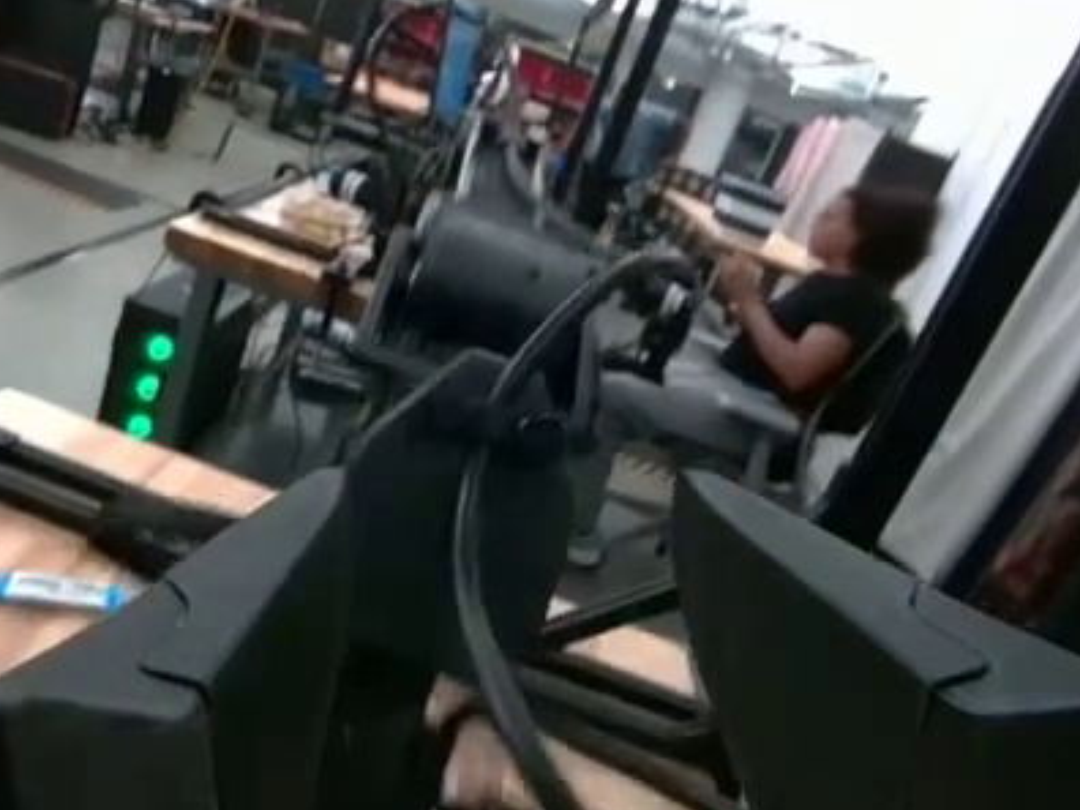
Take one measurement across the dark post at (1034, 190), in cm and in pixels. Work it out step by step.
Physical size ≈ 4.5 cm
Edges: (1006, 174), (1065, 208)
Size in pixels = √((1065 − 1006)² + (208 − 174)²) = 68 px
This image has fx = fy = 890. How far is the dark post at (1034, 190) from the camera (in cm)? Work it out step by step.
Distance = focal length × physical size / size in pixels = 890 × 4.5 / 68 = 58.9 cm
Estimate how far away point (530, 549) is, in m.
0.224
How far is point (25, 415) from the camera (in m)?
0.891
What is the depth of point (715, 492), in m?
0.096
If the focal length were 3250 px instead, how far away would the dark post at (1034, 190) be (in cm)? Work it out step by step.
Distance = focal length × physical size / size in pixels = 3250 × 4.5 / 68 = 215.1 cm
